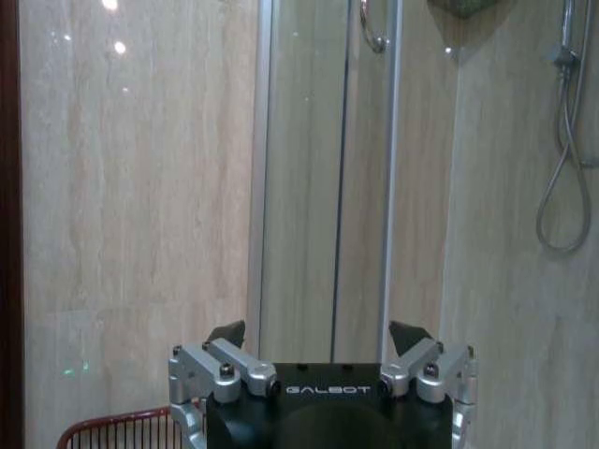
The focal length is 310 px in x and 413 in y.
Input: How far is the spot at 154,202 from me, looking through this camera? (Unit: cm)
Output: The camera is 76.1 centimetres from the spot at 154,202.
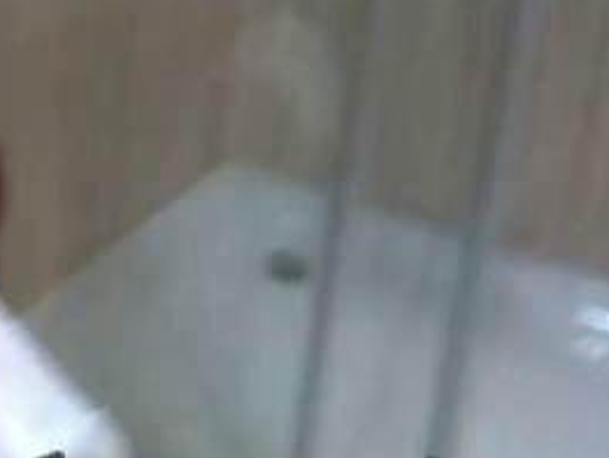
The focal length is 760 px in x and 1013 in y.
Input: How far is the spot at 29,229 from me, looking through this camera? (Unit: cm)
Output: The camera is 60.6 centimetres from the spot at 29,229.
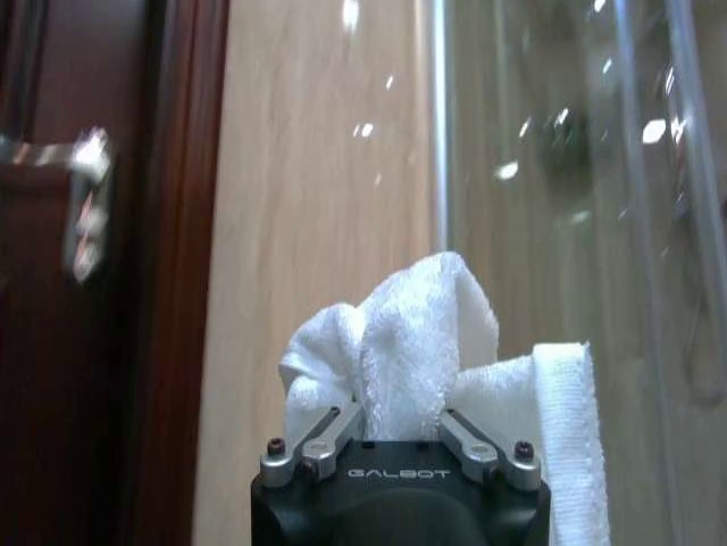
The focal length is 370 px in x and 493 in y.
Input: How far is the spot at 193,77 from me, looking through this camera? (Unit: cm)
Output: The camera is 48.7 centimetres from the spot at 193,77.
